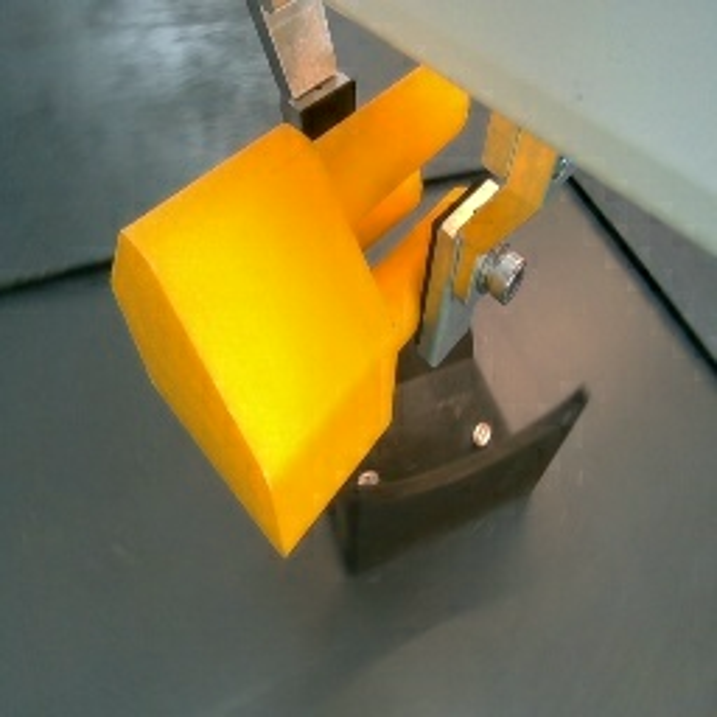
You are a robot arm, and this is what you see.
Input: Determine whether pixel x=469, y=413 is positioned farther from the camera than the fixture at x=463, y=483.
a) No
b) Yes
Output: b
Input: Say which is nearer to the lens: pixel x=253, y=306 or pixel x=648, y=261.
a) pixel x=253, y=306
b) pixel x=648, y=261
Output: a
Input: So how far is the fixture at x=463, y=483 from pixel x=253, y=306?
a) 5 cm
b) 15 cm
c) 3 cm
d) 9 cm
Output: b
Input: Determine whether pixel x=54, y=57 or pixel x=259, y=421 is closer to the camera.
a) pixel x=54, y=57
b) pixel x=259, y=421
Output: b
Input: Which is the closer of the two, pixel x=480, y=385 or pixel x=208, y=354?
a) pixel x=208, y=354
b) pixel x=480, y=385
Output: a
Input: What is the true 3D distance from pixel x=469, y=413 to pixel x=259, y=421?
a) 14 cm
b) 22 cm
c) 34 cm
Output: b
Input: If you measured straight from pixel x=480, y=385 to pixel x=648, y=261 with a ruler, what would you get?
a) 32 cm
b) 10 cm
c) 18 cm
d) 6 cm
Output: c
